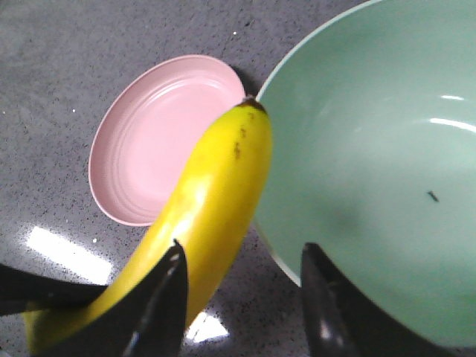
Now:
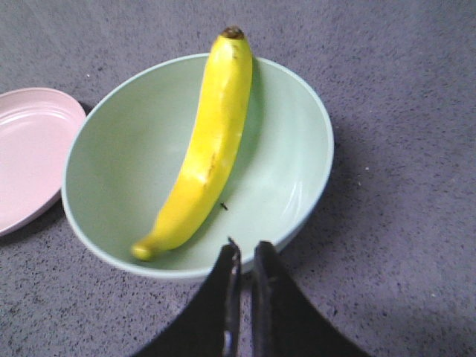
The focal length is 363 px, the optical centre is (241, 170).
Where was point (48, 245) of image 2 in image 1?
hidden
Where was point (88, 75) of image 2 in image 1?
[235, 33]
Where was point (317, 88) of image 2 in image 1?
out of view
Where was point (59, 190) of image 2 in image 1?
hidden
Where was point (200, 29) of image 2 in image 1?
out of view
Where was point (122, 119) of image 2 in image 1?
[293, 91]
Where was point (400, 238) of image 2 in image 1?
out of view
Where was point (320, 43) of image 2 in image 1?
out of view
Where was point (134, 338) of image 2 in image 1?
hidden
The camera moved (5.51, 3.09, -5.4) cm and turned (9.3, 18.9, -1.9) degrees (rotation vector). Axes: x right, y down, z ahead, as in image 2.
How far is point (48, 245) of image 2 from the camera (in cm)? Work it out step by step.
Match in image 1: hidden, so can't triangulate
Depth: about 34.7 cm
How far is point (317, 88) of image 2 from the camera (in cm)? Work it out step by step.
Match in image 1: out of view, so can't triangulate
Depth: about 41.1 cm
